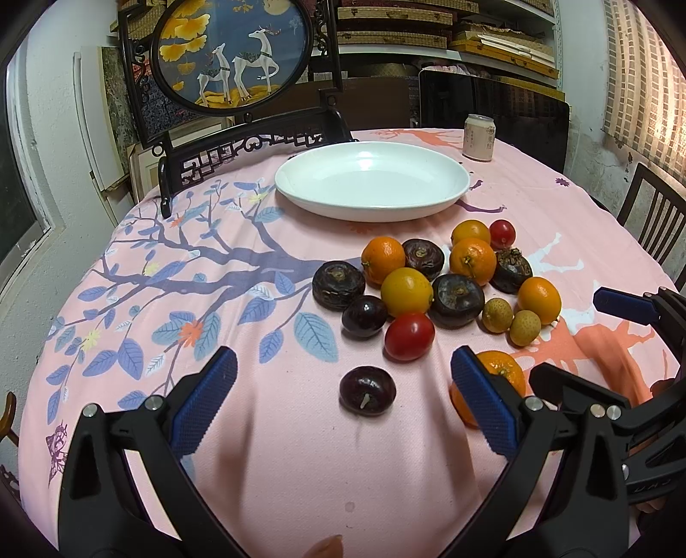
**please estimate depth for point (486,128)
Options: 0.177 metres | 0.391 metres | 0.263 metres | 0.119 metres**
0.391 metres

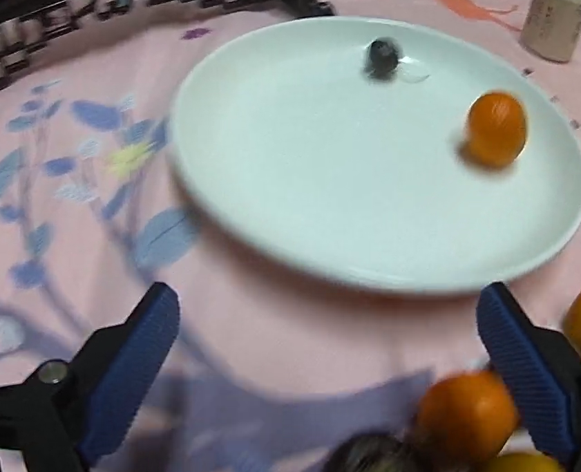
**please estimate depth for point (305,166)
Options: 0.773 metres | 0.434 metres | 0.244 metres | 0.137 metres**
0.244 metres

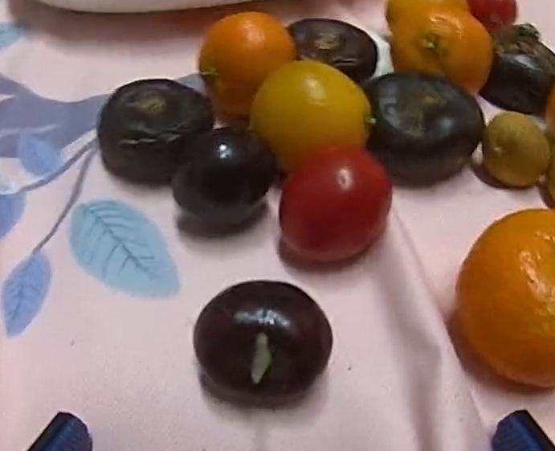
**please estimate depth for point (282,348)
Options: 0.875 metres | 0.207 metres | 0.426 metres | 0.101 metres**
0.101 metres

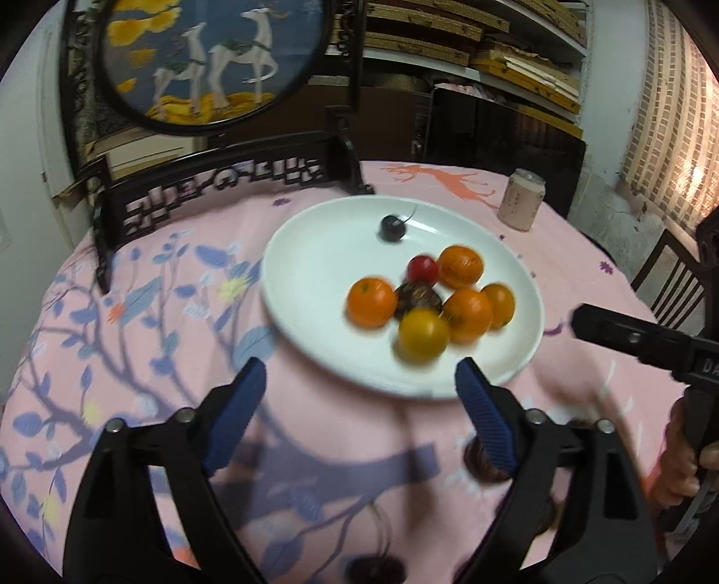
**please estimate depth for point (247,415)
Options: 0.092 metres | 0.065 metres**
0.092 metres

